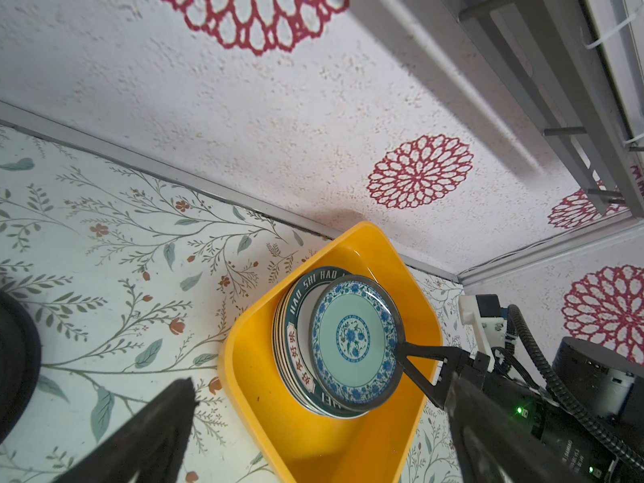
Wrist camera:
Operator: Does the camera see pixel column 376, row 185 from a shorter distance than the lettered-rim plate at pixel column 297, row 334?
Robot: Nope
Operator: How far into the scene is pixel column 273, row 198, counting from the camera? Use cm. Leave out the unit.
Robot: 47.4
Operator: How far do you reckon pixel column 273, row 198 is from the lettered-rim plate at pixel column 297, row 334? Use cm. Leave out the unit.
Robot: 23.5
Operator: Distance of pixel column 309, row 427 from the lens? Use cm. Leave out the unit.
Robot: 34.3
